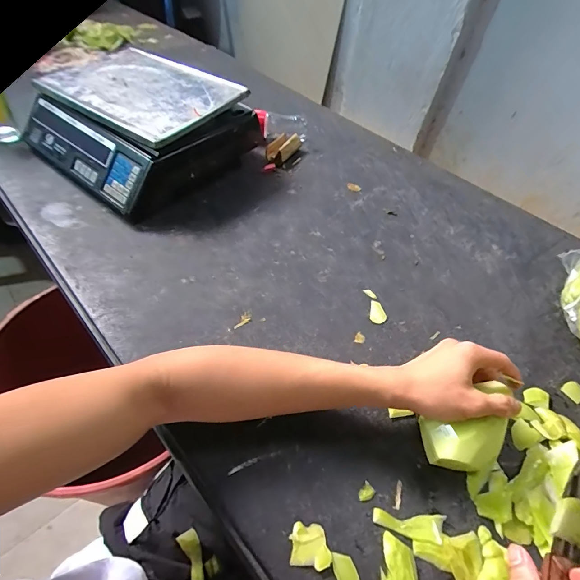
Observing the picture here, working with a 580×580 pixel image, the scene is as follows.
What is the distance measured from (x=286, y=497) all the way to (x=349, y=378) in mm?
135

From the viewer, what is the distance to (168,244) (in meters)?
0.543

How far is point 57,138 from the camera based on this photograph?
0.613 metres

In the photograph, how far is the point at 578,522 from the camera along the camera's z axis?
23.3cm

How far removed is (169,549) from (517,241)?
28.15 inches

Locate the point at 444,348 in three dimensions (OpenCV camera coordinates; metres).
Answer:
(0.161, 0.061, 0.353)

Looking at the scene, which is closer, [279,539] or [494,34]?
[279,539]

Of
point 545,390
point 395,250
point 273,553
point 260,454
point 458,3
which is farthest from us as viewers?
point 458,3

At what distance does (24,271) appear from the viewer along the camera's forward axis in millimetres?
1352

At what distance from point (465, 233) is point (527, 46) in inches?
36.81

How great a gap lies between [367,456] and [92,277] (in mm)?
433

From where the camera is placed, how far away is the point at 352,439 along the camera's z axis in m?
0.373

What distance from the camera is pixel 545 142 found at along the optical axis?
3.818 feet

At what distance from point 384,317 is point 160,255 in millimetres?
350

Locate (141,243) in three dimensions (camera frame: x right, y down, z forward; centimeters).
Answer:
(-23.6, -7.4, 53.9)

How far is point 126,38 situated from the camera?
105.7 cm

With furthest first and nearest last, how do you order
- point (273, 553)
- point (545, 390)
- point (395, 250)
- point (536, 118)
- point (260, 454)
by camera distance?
point (536, 118), point (395, 250), point (545, 390), point (260, 454), point (273, 553)

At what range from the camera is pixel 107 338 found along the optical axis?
0.426 m

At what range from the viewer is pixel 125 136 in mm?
553

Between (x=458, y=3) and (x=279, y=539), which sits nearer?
(x=279, y=539)

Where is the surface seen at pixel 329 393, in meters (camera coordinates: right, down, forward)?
(0.039, 0.100, 0.327)

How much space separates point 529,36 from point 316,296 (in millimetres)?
1235

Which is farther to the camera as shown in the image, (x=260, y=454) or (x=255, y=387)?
(x=260, y=454)
